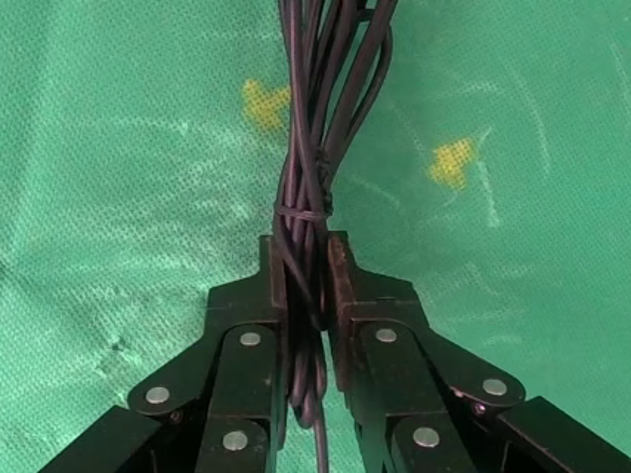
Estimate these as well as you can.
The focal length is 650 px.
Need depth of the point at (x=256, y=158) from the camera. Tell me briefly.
The distance between the lens and the point at (x=256, y=158) is 17.0 centimetres.
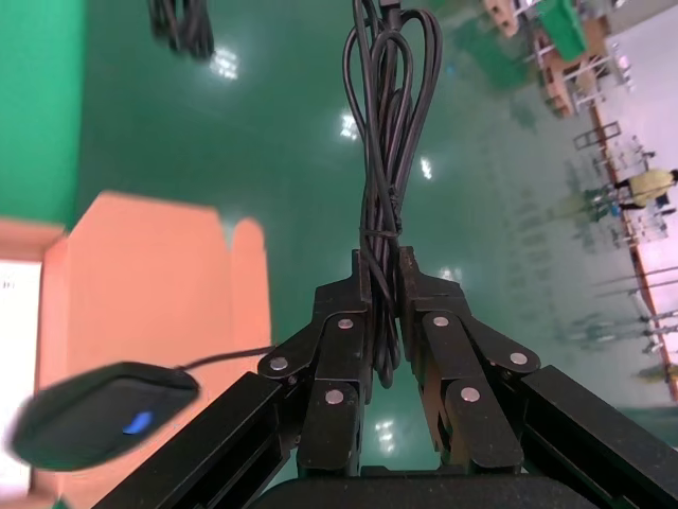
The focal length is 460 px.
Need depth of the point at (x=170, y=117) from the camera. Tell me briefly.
The distance between the lens and the point at (x=170, y=117) is 64.3 centimetres.
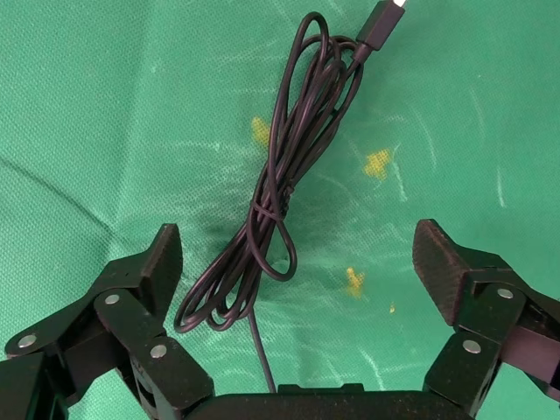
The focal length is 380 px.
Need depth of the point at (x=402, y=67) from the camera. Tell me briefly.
The distance between the lens and the point at (x=402, y=67) is 17.9 centimetres.
